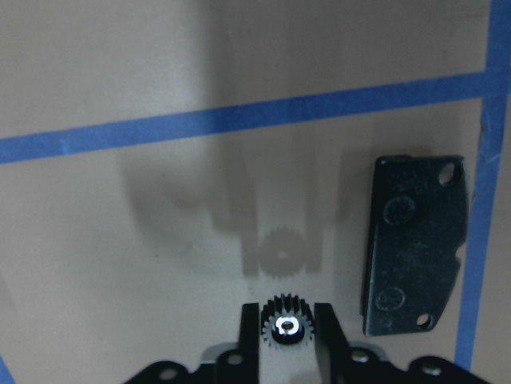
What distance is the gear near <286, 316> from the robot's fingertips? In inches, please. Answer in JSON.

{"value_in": 0.3}

